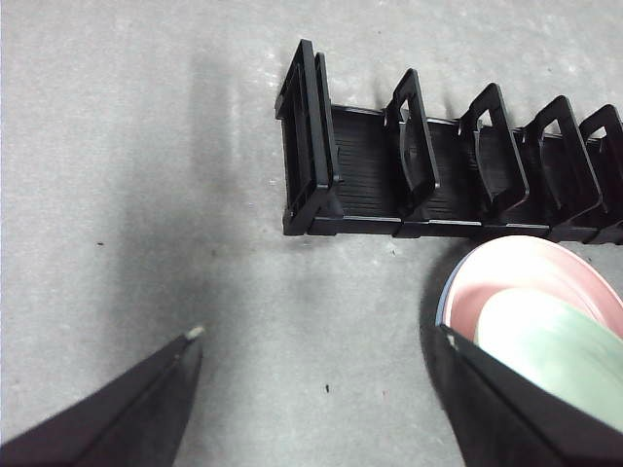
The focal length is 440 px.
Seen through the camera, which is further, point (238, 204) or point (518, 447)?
point (238, 204)

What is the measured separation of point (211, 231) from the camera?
0.322 m

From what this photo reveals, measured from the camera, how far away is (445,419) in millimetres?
324

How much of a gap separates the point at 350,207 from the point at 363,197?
1.7 centimetres

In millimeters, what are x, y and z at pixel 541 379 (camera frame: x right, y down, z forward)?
(175, 114, 348)

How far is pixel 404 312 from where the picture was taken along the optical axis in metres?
0.347

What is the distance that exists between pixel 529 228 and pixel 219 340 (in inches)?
10.69

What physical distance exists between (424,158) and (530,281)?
0.156 m

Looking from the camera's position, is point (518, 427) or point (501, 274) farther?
point (501, 274)

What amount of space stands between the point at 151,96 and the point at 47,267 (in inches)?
5.93

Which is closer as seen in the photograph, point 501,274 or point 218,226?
point 218,226

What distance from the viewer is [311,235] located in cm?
34.7

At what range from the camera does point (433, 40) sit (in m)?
0.482

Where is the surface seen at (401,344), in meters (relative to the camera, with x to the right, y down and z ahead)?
(0.063, 0.084, 0.335)

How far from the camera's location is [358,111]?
386 millimetres

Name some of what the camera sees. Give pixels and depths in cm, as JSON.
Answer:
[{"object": "black slotted rack", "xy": [457, 176], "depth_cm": 40.3}]

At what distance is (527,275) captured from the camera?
382 mm

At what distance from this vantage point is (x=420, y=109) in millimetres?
326
